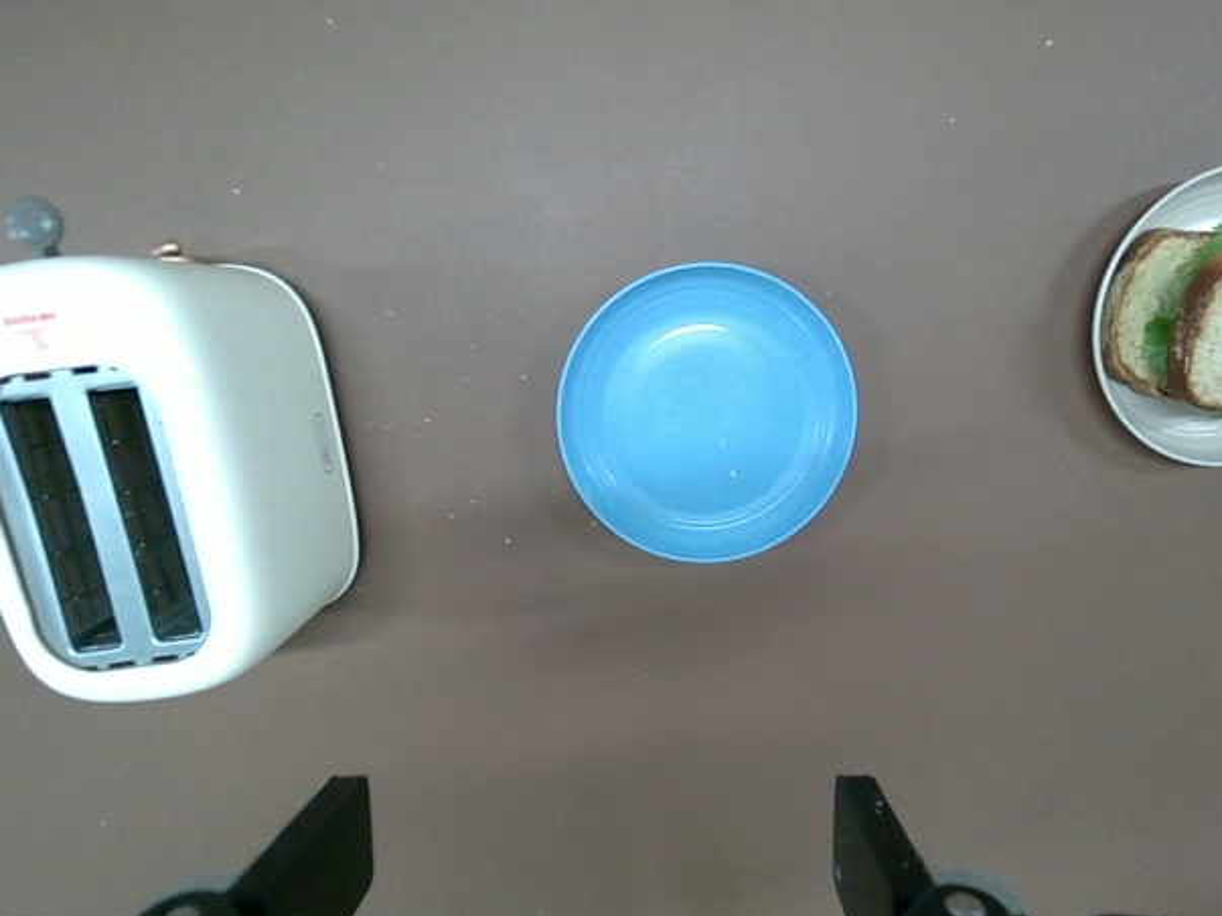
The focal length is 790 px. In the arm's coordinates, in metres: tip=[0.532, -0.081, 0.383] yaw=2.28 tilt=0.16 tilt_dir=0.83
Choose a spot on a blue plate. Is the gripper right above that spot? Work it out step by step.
Blue plate: at (710, 386)
Going straight down, the gripper lands at: (628, 451)
Offset right in the picture ≈ 0.056 m
Offset up in the picture ≈ 0.043 m
Picture right, in the arm's axes = (cos(yaw), sin(yaw)) = (cos(2.28), sin(2.28)) = (-0.651, 0.759)
Picture up, in the arm's axes = (-sin(yaw), cos(yaw)) = (-0.759, -0.651)
Move = offset right × picture right + offset up × picture up = 0.056 × (-0.651, 0.759) + 0.043 × (-0.759, -0.651) = (-0.069, 0.015) m
New position = tip + move = (0.532, -0.081) + (-0.069, 0.015) = (0.463, -0.066) m
Distance to move = √((-0.069)² + 0.015²) = 0.071 m
Lined up (within 0.02 m)? 0.071 ≥ 0.02, so no
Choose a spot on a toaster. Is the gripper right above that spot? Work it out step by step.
Toaster: at (177, 505)
Going straight down, the gripper lands at: (628, 451)
Offset right in the picture ≈ -0.216 m
Offset up in the picture ≈ 0.009 m (measured parallel to the ground, though from here the point appears below the landing spot)
Picture right, in the arm's axes = (cos(yaw), sin(yaw)) = (cos(2.28), sin(2.28)) = (-0.651, 0.759)
Picture up, in the arm's axes = (-sin(yaw), cos(yaw)) = (-0.759, -0.651)
Move = offset right × picture right + offset up × picture up = -0.216 × (-0.651, 0.759) + 0.009 × (-0.759, -0.651) = (0.134, -0.170) m
New position = tip + move = (0.532, -0.081) + (0.134, -0.170) = (0.666, -0.251) m
Distance to move = √(0.134² + (-0.170)²) = 0.216 m
Lined up (within 0.02 m)? 0.216 ≥ 0.02, so no
